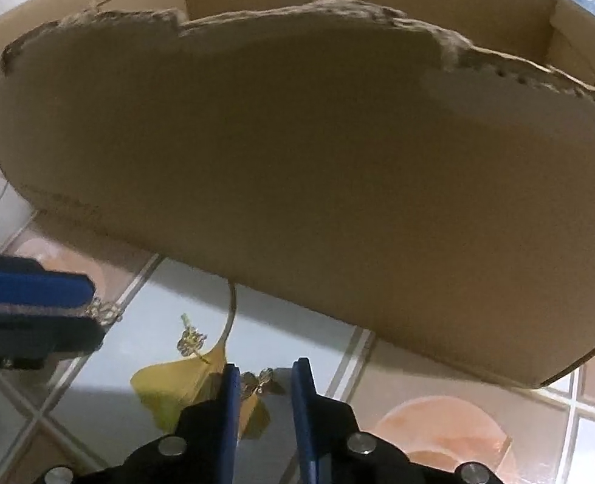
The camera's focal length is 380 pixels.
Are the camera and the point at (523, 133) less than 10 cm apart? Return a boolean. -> True
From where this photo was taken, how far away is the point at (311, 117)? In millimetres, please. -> About 77 mm.
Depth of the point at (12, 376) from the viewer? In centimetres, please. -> About 11.9 cm.
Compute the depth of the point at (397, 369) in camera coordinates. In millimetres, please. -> About 128 mm.
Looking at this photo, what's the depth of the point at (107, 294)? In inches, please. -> About 5.8 in.
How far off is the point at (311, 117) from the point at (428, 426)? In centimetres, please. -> About 10.5 cm.
